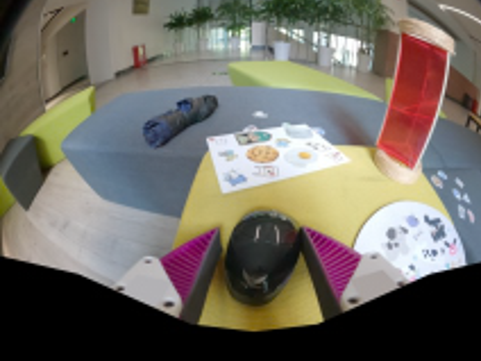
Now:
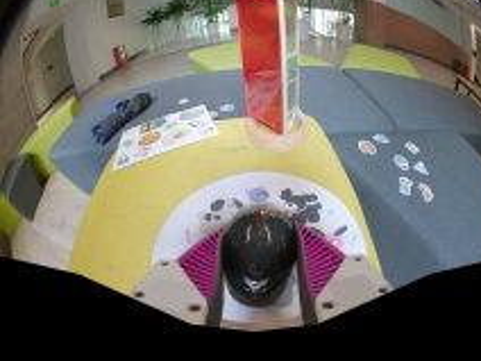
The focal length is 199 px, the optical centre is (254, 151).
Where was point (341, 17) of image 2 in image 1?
[363, 46]
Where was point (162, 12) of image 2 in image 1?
[185, 18]
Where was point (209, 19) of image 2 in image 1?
[232, 33]
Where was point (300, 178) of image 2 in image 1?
[429, 207]
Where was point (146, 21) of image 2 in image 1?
[169, 25]
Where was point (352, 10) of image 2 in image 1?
[374, 40]
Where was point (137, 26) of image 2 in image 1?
[159, 28]
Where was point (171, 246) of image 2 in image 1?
hidden
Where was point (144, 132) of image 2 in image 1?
[246, 144]
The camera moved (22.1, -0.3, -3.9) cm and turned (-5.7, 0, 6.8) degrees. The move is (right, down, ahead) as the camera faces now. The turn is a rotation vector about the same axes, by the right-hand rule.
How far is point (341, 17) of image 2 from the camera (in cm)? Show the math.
Same point in image 1: (363, 46)
Lens distortion: too large to triangulate
Depth ≈ 342.1 cm
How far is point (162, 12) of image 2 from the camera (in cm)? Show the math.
Same point in image 1: (185, 18)
Lens distortion: too large to triangulate
Depth ≈ 425.2 cm
